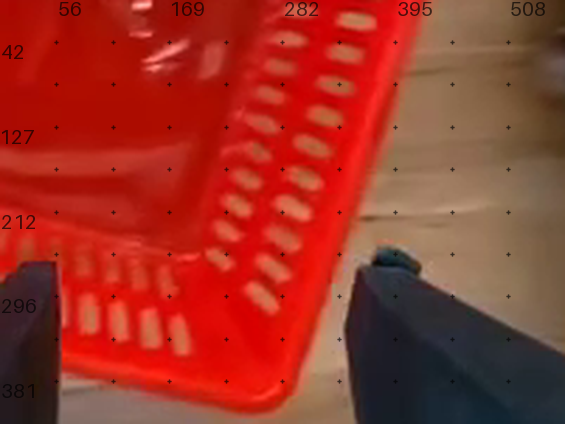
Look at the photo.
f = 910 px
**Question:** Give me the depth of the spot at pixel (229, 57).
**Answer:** 23.5cm

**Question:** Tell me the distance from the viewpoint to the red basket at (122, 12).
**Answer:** 22.3cm

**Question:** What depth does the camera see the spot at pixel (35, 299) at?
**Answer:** 8.9cm

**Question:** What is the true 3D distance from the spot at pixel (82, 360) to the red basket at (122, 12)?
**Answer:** 9.0cm

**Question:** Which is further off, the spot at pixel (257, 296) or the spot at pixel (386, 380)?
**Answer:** The spot at pixel (257, 296)

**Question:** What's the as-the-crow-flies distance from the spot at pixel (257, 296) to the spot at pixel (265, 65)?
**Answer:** 5.9cm

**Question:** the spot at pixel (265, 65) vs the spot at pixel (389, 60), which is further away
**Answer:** The spot at pixel (265, 65)

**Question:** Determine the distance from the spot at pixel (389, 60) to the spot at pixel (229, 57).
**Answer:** 5.7cm

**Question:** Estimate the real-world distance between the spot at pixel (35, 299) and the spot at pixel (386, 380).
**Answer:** 3.6cm

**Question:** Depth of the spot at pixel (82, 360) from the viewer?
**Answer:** 18.1cm

